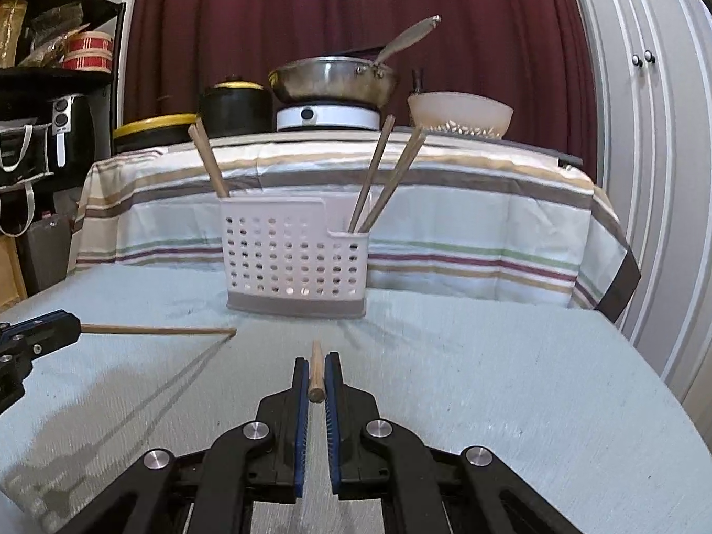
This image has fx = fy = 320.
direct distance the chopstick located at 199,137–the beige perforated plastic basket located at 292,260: 19.0 cm
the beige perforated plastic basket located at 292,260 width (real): 17.8 cm
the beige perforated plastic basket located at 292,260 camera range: 37.5 cm
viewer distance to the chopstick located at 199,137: 33.8 cm
